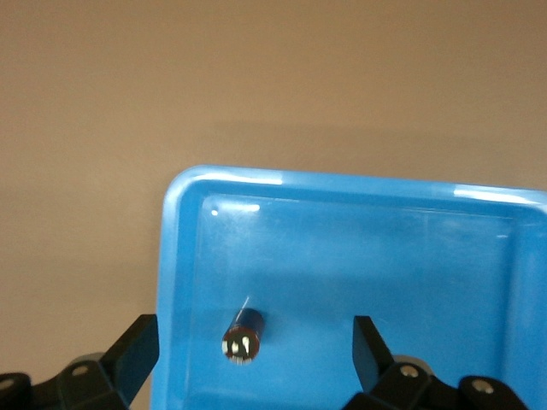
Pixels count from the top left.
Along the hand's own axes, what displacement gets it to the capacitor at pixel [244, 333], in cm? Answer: 1.4 cm to the left, 4.0 cm down and 8.3 cm forward
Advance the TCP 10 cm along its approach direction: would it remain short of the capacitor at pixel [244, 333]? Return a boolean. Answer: false
